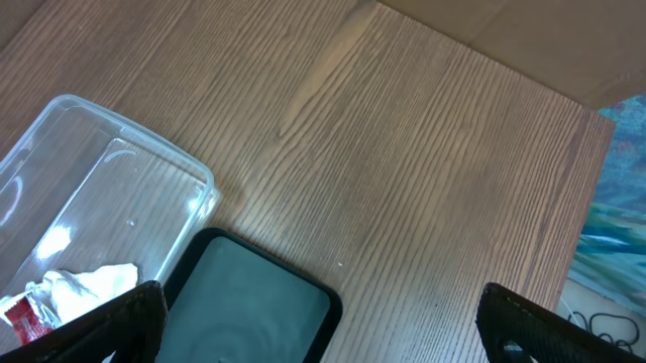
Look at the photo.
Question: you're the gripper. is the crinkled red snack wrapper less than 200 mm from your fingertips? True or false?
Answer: false

